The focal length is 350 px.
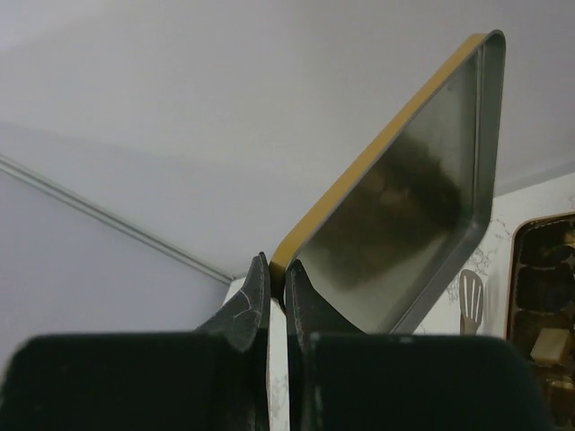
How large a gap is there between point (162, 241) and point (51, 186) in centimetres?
31.6

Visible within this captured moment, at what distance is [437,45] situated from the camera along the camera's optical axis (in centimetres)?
33.5

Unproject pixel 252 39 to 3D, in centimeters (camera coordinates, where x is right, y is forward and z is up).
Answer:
(-3.8, 39.1, 19.7)

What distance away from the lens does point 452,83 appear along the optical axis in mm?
166

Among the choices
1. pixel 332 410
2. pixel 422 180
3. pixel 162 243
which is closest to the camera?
pixel 332 410

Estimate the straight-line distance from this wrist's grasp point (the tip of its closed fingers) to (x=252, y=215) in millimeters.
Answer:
586

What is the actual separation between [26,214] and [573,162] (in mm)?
1089

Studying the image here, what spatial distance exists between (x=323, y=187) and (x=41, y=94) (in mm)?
512

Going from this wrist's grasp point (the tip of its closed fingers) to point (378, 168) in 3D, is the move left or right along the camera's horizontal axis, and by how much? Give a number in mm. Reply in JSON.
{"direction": "right", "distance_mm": 44}

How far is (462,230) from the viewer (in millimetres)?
230

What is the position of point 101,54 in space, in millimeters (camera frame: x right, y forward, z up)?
(-253, 478, 223)

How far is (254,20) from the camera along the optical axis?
14.60 inches

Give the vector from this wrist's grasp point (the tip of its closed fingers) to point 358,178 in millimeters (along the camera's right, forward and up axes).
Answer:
(30, -12, 36)

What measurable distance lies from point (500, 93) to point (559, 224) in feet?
0.663

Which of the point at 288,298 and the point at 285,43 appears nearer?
the point at 288,298

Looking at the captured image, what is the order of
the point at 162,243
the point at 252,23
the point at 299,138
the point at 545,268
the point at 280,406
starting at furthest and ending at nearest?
the point at 162,243 > the point at 280,406 > the point at 299,138 > the point at 252,23 > the point at 545,268

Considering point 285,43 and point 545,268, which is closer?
point 545,268

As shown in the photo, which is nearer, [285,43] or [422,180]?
[422,180]

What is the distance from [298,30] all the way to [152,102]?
0.273 meters

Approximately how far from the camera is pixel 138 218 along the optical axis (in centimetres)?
94.1

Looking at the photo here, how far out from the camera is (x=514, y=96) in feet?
1.157

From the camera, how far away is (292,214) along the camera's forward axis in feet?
2.232

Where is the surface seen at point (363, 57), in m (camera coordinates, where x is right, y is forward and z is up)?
(0.082, 0.369, 0.167)

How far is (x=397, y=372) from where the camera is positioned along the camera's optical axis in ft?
0.106

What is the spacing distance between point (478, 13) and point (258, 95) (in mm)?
256

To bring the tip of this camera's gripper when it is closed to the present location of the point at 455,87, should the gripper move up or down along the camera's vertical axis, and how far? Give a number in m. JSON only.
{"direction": "up", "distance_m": 0.083}

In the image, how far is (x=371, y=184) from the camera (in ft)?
0.535
